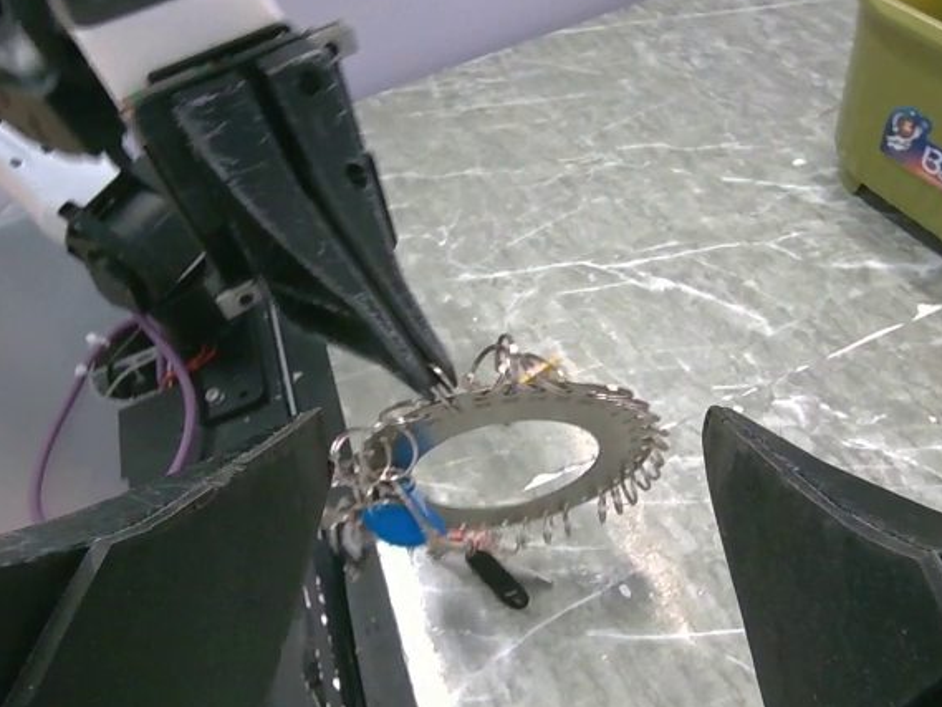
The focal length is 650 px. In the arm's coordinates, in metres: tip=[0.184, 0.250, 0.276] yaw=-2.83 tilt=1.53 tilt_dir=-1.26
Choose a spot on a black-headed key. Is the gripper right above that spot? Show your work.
Black-headed key: at (497, 575)
Spot straight below the gripper: (596, 663)
Error right in the image ≈ -0.057 m
Error up in the image ≈ 0.049 m
Image right, in the arm's axes = (cos(yaw), sin(yaw)) = (cos(-2.83), sin(-2.83)) = (-0.952, -0.307)
Image up, in the arm's axes = (-sin(yaw), cos(yaw)) = (0.307, -0.952)
Move = error right × image right + error up × image up = -0.057 × (-0.952, -0.307) + 0.049 × (0.307, -0.952) = (0.069, -0.029) m
Goal = tip + move = (0.184, 0.250) + (0.069, -0.029) = (0.253, 0.221) m
Distance to move = √(0.069² + (-0.029)²) = 0.075 m
Lined up (within 0.02 m)? 0.075 ≥ 0.02, so no
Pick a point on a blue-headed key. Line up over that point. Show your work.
Blue-headed key: at (391, 520)
Spot straight below the gripper: (596, 663)
Error right in the image ≈ -0.072 m
Error up in the image ≈ 0.027 m
Image right, in the arm's axes = (cos(yaw), sin(yaw)) = (cos(-2.83), sin(-2.83)) = (-0.952, -0.307)
Image up, in the arm's axes = (-sin(yaw), cos(yaw)) = (0.307, -0.952)
Move = error right × image right + error up × image up = -0.072 × (-0.952, -0.307) + 0.027 × (0.307, -0.952) = (0.077, -0.004) m
Goal = tip + move = (0.184, 0.250) + (0.077, -0.004) = (0.261, 0.246) m
Distance to move = √(0.077² + (-0.004)²) = 0.077 m
Lined up before the move (within 0.02 m)? 0.077 ≥ 0.02, so no
